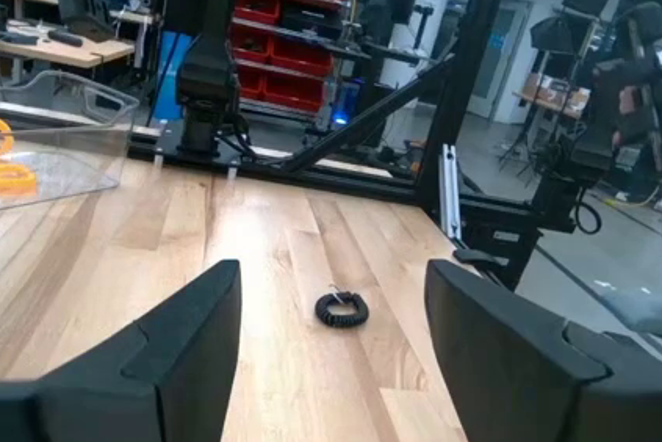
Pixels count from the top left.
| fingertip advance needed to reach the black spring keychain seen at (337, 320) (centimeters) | 29 |
